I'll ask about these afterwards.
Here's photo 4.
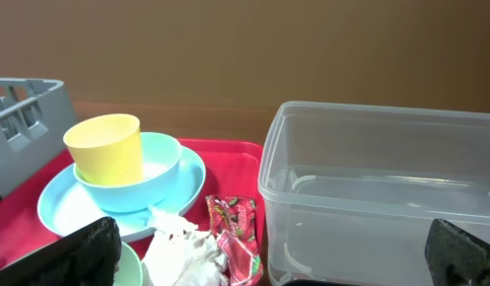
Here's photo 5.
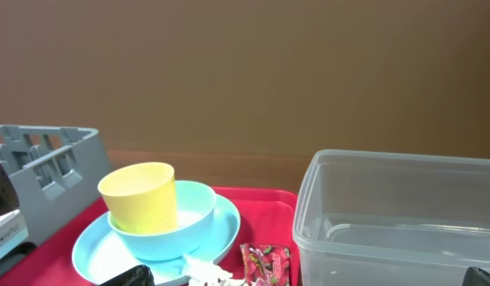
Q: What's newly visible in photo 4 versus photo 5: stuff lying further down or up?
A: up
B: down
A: B
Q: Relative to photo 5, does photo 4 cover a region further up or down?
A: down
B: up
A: A
